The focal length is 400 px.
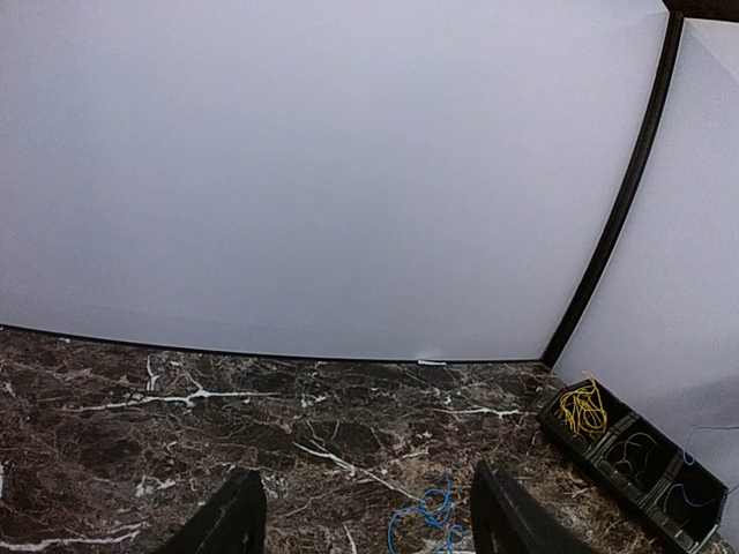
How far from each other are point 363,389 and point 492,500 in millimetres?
522

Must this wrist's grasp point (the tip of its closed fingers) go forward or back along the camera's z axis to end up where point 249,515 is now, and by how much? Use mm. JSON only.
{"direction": "back", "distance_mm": 23}

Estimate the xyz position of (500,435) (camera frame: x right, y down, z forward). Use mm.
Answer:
(221, 247, 563)

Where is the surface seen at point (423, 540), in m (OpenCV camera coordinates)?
(0.067, 0.277, 0.353)

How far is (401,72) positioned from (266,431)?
1.637 feet

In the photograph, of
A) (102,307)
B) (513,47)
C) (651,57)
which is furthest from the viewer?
(651,57)

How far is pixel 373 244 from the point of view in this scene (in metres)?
0.60

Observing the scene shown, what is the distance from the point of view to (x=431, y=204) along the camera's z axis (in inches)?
23.88

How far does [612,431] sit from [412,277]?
42.1 centimetres

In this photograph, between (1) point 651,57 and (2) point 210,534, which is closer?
(2) point 210,534

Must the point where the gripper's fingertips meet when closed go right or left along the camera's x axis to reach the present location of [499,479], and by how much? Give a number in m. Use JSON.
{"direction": "right", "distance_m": 0.029}

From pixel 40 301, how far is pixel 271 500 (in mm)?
562

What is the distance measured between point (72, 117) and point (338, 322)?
0.50 m

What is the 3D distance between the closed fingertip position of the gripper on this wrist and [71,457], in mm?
381

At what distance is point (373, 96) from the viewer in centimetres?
49.6

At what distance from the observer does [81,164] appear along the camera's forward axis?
394mm

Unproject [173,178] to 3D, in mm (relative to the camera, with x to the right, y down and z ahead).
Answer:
(-234, -126, 450)

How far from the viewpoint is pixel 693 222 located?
0.62m

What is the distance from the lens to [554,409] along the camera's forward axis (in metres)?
0.58

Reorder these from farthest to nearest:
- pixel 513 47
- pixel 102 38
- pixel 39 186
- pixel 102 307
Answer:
pixel 513 47, pixel 102 307, pixel 39 186, pixel 102 38

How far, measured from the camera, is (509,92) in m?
0.56

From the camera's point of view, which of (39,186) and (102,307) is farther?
(102,307)

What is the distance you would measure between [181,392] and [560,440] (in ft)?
1.86

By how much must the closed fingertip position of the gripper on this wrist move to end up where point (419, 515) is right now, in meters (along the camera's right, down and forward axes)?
(0.065, 0.211, 0.294)

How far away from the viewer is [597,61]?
0.59m

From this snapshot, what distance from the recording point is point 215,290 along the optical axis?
538mm

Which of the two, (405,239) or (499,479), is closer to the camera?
(499,479)
